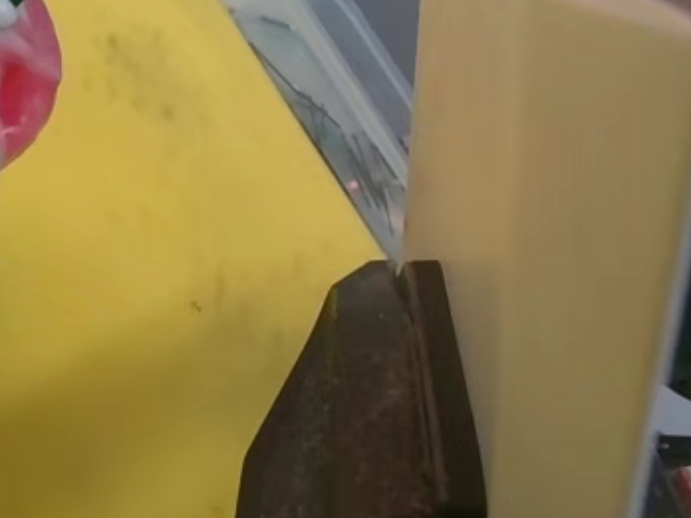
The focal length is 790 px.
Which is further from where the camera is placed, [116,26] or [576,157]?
[116,26]

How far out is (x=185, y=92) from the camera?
30.6 cm

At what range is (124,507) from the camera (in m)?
0.177

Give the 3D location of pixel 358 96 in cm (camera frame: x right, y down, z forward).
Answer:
(0.8, -9.3, 44.8)

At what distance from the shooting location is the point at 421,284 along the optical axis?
0.253 feet

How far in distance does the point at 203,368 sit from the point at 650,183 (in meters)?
0.197

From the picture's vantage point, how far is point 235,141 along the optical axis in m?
0.322

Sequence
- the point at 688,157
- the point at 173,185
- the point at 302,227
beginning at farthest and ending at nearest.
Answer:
1. the point at 302,227
2. the point at 173,185
3. the point at 688,157

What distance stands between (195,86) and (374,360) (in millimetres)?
269

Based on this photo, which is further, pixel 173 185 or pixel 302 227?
pixel 302 227

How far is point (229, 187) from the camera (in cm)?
29.8

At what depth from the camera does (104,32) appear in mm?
277

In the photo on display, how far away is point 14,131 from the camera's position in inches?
4.75

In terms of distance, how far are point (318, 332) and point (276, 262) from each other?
0.224m

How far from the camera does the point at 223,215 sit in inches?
11.15

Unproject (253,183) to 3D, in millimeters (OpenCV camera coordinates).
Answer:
(-37, -30, 317)

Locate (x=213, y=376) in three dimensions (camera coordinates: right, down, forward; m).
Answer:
(-0.038, 0.034, 0.231)

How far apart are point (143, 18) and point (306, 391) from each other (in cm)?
27.3

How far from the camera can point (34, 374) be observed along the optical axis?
17.4 centimetres

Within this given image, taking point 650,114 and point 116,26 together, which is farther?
point 116,26

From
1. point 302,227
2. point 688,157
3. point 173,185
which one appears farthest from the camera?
point 302,227

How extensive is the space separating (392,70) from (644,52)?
45.7 cm

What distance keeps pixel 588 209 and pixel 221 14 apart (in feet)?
1.194
